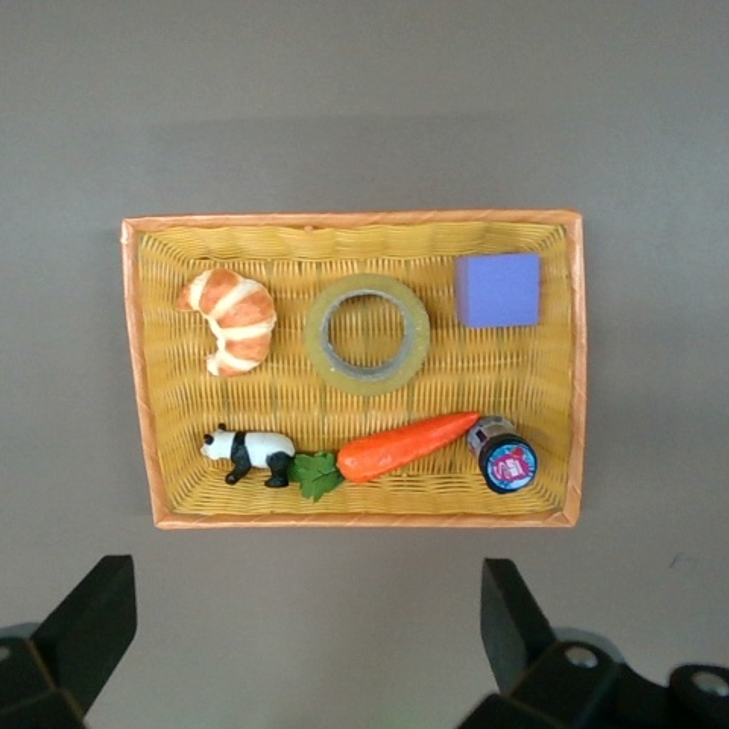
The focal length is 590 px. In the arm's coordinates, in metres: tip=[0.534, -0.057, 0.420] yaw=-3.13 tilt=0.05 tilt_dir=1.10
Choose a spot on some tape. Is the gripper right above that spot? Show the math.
Tape: pixel (359, 380)
Going straight down, the gripper lands at: (344, 384)
Error right in the image ≈ 0.014 m
Error up in the image ≈ 0.004 m
Image right, in the arm's axes = (cos(yaw), sin(yaw)) = (cos(-3.13), sin(-3.13)) = (-1.000, -0.012)
Image up, in the arm's axes = (-sin(yaw), cos(yaw)) = (0.012, -1.000)
Move = error right × image right + error up × image up = 0.014 × (-1.000, -0.012) + 0.004 × (0.012, -1.000) = (-0.014, -0.004) m
New position = tip + move = (0.534, -0.057) + (-0.014, -0.004) = (0.520, -0.061) m
Length of the move = √((-0.014)² + (-0.004)²) = 0.015 m
Lined up (within 0.02 m)? 0.015 < 0.02, so yes
